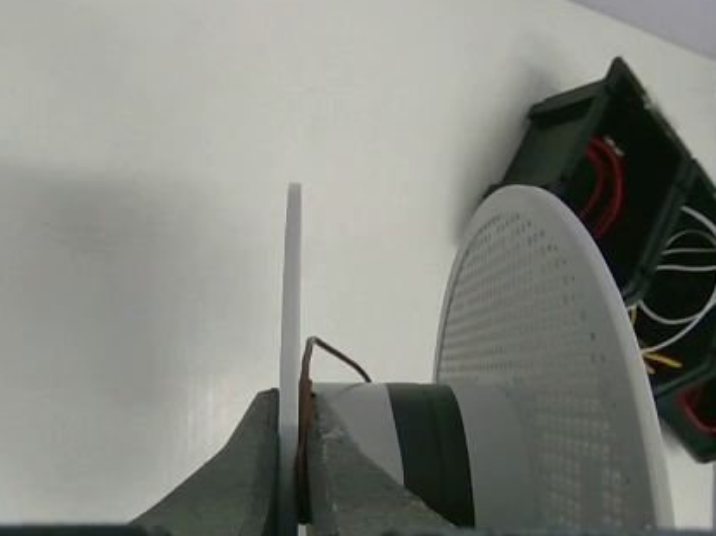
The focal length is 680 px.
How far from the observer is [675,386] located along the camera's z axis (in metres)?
0.61

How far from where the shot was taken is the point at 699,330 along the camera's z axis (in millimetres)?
612

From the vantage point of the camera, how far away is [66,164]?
1.268ft

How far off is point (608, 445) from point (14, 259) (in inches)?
13.15

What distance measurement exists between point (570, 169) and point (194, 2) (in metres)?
0.29

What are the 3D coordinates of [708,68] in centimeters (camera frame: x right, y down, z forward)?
(36.8, -20.9, 76.2)

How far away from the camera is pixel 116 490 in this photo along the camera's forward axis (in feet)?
1.27

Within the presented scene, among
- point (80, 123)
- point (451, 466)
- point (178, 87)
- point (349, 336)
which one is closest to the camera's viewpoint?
point (451, 466)

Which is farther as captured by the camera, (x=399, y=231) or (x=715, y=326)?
(x=715, y=326)

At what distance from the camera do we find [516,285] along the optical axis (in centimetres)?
19.3

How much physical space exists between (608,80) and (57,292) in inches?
16.81

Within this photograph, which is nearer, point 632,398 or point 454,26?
point 632,398

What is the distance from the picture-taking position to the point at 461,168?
55.9 centimetres

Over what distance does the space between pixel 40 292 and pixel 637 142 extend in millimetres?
489

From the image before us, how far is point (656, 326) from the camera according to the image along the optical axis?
24.55 inches

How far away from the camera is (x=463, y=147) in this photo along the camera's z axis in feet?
1.84

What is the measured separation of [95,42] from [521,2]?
37.1 cm

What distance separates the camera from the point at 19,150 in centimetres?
37.3

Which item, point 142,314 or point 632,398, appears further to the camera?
point 142,314

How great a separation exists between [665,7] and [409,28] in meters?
0.28

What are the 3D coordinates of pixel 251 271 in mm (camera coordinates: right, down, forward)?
(-71, 3, 448)

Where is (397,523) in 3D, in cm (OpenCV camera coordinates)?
(0.5, 2.9, 7.6)

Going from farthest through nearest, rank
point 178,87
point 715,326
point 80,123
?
point 715,326 → point 178,87 → point 80,123
